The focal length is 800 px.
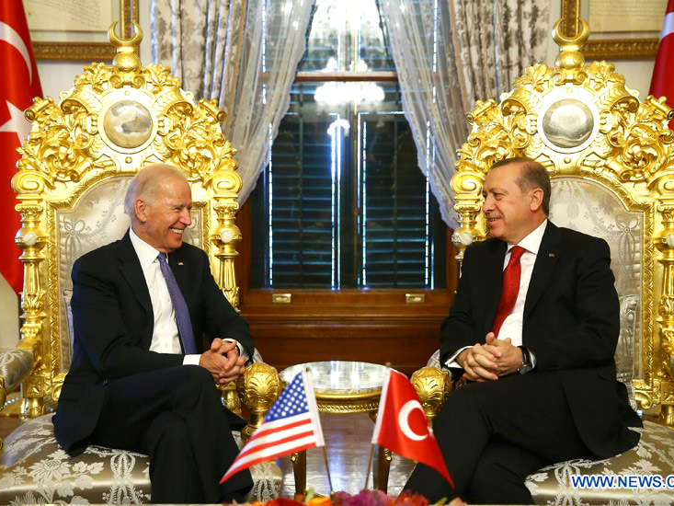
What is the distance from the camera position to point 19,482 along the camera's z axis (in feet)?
7.39

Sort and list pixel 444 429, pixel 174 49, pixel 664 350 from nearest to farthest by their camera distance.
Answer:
1. pixel 444 429
2. pixel 664 350
3. pixel 174 49

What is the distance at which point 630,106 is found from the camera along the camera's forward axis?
3024 mm

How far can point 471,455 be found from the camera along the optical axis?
2310mm

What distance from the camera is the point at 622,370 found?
3.00 metres

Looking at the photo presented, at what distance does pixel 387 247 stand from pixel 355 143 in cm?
67

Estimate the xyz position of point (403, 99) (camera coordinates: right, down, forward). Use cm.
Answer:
(39, -89, 464)

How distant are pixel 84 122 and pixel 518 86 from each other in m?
1.71

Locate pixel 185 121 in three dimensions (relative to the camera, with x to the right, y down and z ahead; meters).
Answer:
(-0.60, -0.52, 3.15)

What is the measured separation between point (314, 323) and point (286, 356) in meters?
0.26

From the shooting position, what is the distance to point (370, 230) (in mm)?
4943

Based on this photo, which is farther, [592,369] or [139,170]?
[139,170]

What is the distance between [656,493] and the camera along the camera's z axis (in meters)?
2.22

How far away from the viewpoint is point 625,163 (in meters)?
3.05

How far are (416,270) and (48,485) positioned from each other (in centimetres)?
307

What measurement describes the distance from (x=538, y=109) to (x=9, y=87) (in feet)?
9.31

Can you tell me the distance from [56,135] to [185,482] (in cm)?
155

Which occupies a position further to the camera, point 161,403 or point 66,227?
point 66,227

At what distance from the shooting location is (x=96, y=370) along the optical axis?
8.50ft

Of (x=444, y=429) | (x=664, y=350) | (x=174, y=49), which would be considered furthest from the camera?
(x=174, y=49)

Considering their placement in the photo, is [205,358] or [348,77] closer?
[205,358]

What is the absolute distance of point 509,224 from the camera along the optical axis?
278cm

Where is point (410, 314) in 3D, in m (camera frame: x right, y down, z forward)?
(0.44, 0.37, 4.78)
